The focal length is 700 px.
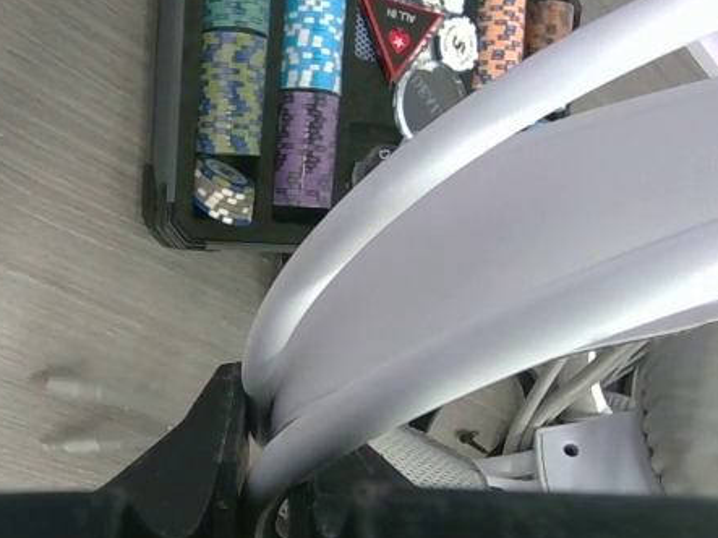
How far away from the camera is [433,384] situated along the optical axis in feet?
0.273

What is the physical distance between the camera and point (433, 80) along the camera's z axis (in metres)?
0.484

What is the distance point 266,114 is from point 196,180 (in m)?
0.060

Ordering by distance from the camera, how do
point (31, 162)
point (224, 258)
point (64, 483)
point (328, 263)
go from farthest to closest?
point (224, 258) > point (64, 483) > point (31, 162) > point (328, 263)

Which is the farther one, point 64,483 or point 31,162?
point 64,483

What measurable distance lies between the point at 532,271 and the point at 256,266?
40.3 cm

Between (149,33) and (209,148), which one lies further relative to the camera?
(149,33)

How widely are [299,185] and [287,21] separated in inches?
3.77

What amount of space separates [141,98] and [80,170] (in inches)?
2.36

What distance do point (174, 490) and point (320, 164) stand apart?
0.355 metres

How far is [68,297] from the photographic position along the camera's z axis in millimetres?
407

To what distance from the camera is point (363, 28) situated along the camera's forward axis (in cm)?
46.6

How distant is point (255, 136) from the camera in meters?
0.400

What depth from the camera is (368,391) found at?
88 millimetres

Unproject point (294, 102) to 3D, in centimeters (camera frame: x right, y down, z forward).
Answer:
(-4.0, -9.8, 41.8)

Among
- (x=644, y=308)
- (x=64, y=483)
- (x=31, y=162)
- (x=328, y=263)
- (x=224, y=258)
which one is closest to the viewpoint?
(x=644, y=308)

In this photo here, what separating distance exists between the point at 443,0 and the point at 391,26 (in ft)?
0.168

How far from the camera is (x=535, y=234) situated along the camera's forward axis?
0.305ft

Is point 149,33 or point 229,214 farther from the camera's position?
point 149,33

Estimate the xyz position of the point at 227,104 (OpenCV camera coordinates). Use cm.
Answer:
(-7.4, -9.1, 38.9)

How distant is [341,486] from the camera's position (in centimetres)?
8.6

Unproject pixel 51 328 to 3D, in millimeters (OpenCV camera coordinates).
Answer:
(-186, 35, 402)

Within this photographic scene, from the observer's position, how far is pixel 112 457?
43.3 cm
